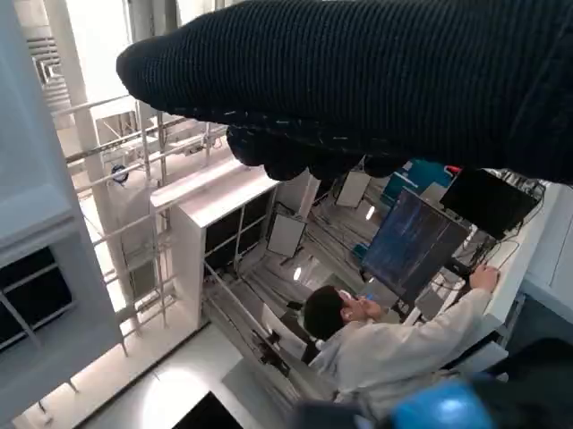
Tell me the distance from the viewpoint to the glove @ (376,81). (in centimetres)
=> 6.4
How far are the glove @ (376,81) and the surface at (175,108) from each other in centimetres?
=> 4.8
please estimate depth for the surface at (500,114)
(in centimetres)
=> 5.7
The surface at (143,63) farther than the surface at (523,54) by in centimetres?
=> 3.3
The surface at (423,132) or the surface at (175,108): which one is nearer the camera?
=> surface at (423,132)
